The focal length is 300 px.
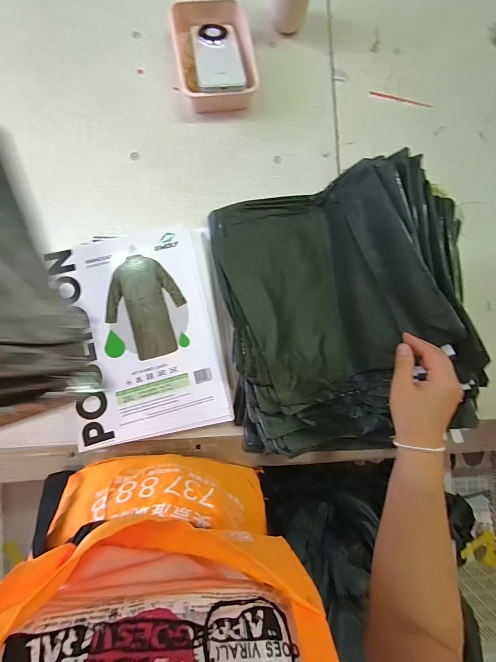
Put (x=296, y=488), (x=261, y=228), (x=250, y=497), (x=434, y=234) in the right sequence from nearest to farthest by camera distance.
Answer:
(x=434, y=234)
(x=250, y=497)
(x=261, y=228)
(x=296, y=488)

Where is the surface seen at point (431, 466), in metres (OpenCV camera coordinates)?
(0.197, 0.145, 0.322)

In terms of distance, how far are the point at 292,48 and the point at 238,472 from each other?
0.74 metres

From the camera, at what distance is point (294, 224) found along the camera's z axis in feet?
1.58

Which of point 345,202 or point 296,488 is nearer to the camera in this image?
point 345,202

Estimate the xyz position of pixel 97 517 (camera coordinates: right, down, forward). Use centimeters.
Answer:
(-16.4, 20.3, 32.6)

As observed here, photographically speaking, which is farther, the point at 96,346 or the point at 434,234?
the point at 96,346

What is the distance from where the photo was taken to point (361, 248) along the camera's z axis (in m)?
0.43

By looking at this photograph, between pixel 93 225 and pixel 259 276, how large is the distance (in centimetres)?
27.3

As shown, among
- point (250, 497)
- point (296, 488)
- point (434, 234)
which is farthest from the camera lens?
point (296, 488)

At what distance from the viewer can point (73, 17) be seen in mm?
512

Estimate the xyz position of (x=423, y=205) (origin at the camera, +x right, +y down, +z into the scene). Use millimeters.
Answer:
(223, -159, 380)

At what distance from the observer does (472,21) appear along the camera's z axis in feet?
1.88

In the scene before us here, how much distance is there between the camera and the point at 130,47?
0.51 meters

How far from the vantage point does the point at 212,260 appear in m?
0.46

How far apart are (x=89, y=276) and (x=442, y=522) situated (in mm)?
532

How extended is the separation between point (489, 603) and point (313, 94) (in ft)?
5.96

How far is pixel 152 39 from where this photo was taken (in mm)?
512

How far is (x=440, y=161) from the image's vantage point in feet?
1.78

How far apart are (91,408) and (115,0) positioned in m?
0.69

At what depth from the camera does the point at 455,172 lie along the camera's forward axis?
1.785 feet

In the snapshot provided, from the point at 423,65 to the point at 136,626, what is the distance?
2.827 ft

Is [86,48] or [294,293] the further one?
[86,48]
